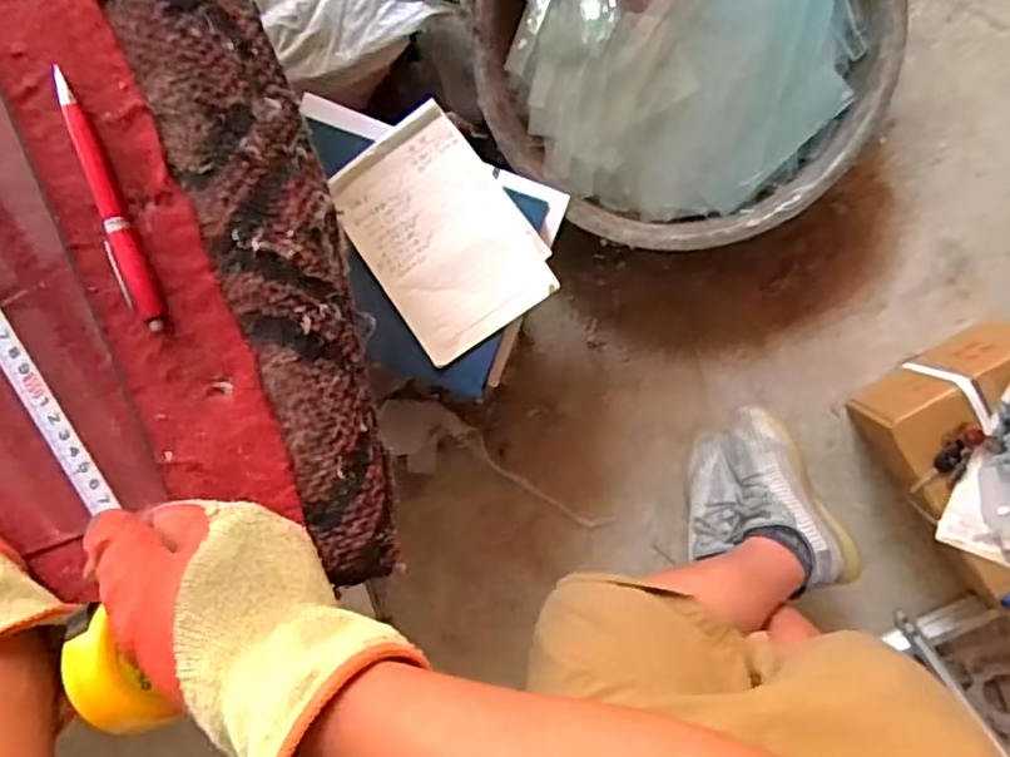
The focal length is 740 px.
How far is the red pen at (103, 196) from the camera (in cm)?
38.4
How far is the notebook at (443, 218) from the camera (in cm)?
87.8
